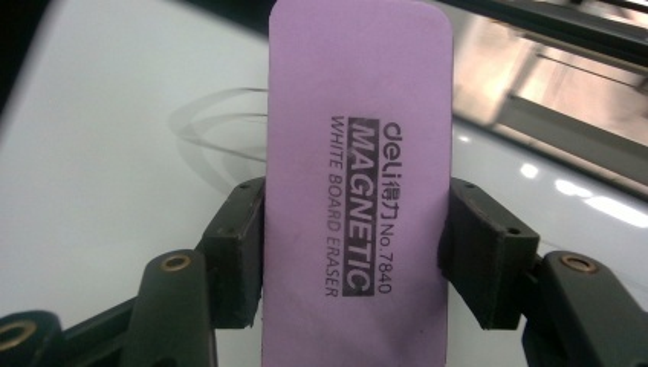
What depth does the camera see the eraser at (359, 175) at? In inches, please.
Close to 3.4 in.
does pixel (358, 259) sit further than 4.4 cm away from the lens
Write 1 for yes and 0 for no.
1
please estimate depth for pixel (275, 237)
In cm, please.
Around 8.4 cm.
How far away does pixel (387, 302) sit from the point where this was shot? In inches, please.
3.4 in.
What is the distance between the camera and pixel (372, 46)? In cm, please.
8.4 cm.
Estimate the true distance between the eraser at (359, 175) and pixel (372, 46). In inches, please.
Looks like 1.3 in.
